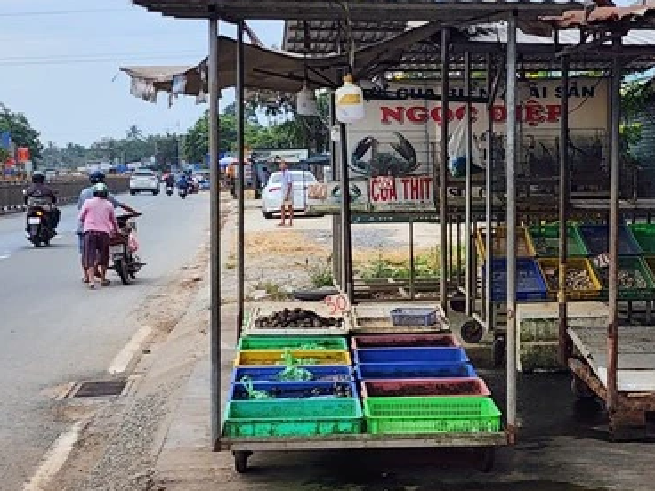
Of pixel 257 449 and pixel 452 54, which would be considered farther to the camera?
pixel 452 54

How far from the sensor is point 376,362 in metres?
7.39

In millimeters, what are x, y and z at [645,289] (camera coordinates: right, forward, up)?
(2496, 8620, -343)

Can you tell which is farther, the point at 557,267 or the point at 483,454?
the point at 557,267

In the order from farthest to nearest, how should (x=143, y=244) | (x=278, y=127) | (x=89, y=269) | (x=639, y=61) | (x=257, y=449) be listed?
(x=278, y=127)
(x=143, y=244)
(x=89, y=269)
(x=639, y=61)
(x=257, y=449)

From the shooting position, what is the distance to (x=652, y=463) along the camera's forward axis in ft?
20.6

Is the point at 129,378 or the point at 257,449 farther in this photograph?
the point at 129,378

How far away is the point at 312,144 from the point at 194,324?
1503 inches

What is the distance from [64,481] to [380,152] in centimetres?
610

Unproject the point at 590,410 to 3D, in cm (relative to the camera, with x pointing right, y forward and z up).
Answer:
(185, 775, -116)

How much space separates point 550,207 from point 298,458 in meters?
5.14

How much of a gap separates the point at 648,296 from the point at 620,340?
1.00 metres

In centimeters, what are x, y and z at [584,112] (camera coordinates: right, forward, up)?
(275, 1182, 142)

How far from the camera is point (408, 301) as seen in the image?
448 inches

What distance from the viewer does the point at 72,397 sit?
30.8 ft

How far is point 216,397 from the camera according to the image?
20.9ft

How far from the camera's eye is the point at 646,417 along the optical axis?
7.02 metres

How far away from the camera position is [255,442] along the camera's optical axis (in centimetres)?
606

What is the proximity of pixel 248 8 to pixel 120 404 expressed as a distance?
13.2 ft

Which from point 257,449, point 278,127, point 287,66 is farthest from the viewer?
point 278,127

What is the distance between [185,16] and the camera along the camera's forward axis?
246 inches

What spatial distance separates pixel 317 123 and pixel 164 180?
35687mm

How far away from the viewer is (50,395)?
9.44 m
